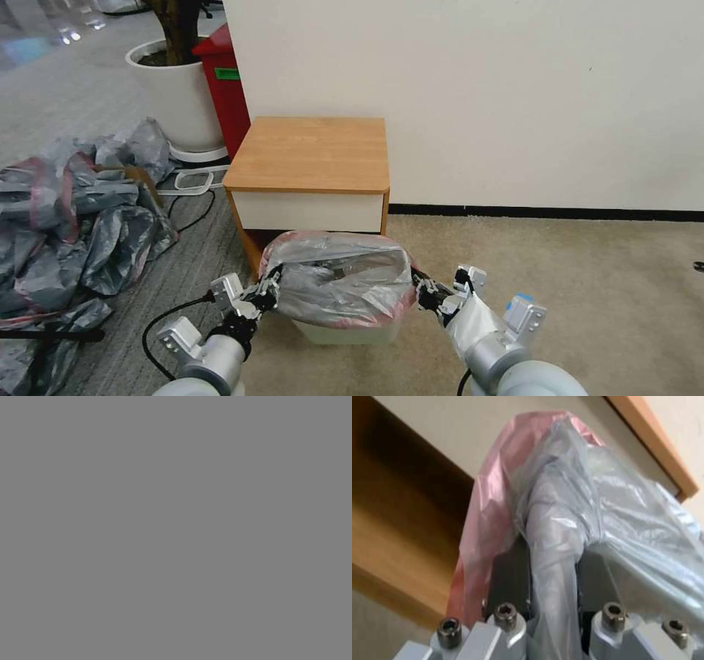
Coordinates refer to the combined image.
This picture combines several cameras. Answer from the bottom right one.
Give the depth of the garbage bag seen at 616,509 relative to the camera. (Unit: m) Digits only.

0.152

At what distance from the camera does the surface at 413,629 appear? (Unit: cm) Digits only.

48.8

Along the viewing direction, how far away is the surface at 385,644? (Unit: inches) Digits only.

17.5

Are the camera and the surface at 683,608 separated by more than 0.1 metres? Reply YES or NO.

YES

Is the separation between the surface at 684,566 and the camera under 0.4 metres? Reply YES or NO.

YES

